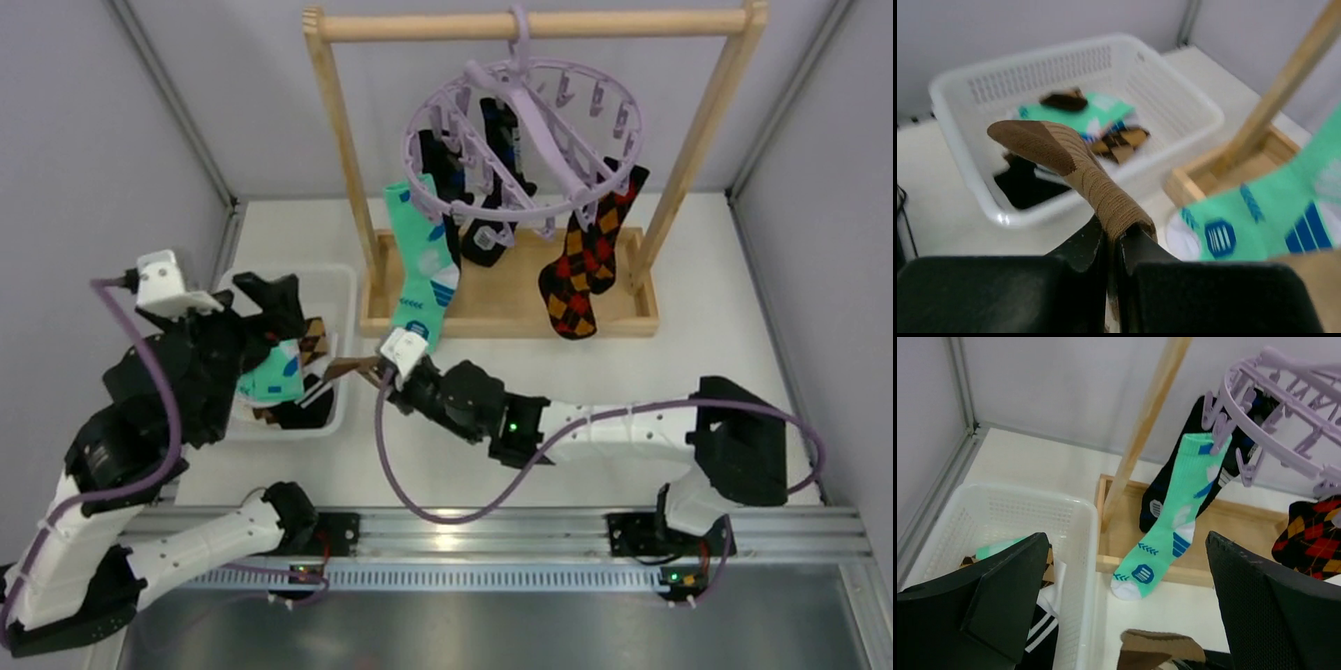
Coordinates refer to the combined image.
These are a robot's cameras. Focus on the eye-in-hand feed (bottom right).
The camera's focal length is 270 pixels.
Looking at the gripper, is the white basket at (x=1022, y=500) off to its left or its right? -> left
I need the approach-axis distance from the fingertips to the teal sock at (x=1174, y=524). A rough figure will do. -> 210 mm
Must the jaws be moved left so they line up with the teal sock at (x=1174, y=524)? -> no
